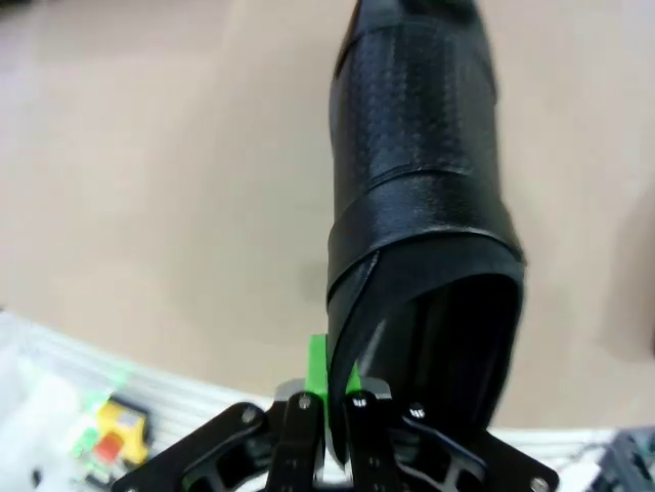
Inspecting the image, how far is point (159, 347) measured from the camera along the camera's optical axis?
0.298 metres

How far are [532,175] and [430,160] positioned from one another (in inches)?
6.14

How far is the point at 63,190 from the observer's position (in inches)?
10.58

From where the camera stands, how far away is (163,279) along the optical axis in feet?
0.913

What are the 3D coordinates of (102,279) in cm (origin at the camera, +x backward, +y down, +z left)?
(-28.7, 2.2, 19.7)

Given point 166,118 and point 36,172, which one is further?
point 36,172

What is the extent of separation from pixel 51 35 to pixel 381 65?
0.320 meters

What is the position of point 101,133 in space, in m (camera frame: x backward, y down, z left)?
(-0.251, -0.097, 0.181)

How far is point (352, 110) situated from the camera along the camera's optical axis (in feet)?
0.443

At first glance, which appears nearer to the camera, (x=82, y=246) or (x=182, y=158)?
(x=182, y=158)

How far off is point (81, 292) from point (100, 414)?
11.25 inches

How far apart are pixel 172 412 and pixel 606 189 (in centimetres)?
59.3

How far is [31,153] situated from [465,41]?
14.29 inches

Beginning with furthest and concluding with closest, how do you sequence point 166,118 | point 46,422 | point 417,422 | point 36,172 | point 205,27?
1. point 46,422
2. point 36,172
3. point 166,118
4. point 205,27
5. point 417,422

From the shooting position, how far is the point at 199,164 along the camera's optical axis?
0.820ft

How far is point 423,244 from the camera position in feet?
0.334

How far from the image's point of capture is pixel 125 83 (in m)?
0.238

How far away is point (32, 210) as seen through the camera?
0.279m

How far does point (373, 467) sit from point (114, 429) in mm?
539

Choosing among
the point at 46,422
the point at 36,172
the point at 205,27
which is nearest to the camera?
the point at 205,27

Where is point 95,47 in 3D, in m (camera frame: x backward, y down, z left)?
(-0.231, -0.171, 0.191)

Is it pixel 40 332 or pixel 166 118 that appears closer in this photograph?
pixel 166 118

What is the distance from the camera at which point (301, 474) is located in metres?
0.072
